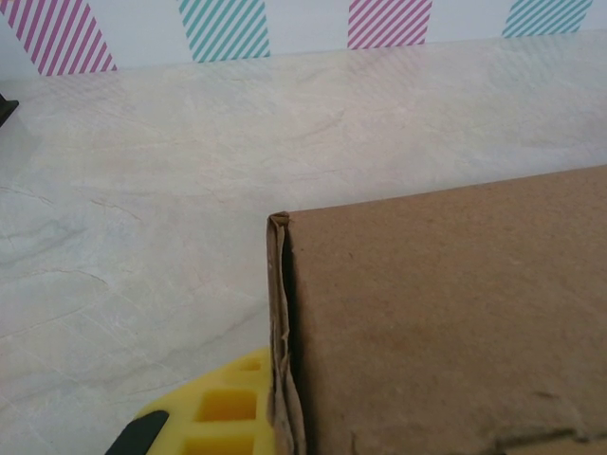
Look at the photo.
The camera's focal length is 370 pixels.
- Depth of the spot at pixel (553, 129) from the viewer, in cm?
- Close to 31.8 centimetres.
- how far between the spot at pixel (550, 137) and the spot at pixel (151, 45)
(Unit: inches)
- Straight line: 15.9 inches.
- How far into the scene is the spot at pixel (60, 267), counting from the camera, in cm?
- It's roughly 25.5 centimetres from the lens.
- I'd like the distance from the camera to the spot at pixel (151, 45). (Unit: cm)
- Approximately 40.3 centimetres.
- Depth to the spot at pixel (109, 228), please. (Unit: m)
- Roughly 0.274 metres.
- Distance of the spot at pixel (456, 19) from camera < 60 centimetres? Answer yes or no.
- Yes
